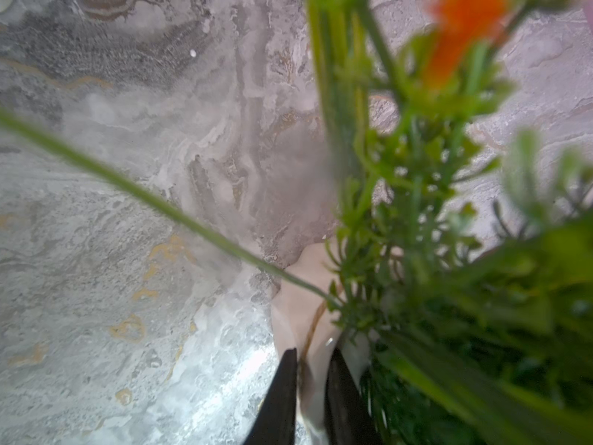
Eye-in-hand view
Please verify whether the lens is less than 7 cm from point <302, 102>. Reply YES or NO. NO
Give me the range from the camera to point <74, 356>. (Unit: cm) 13.6
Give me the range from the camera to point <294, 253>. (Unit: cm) 16.2
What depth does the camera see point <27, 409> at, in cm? 13.2
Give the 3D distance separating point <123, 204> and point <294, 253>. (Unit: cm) 9.8
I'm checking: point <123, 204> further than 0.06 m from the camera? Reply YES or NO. YES
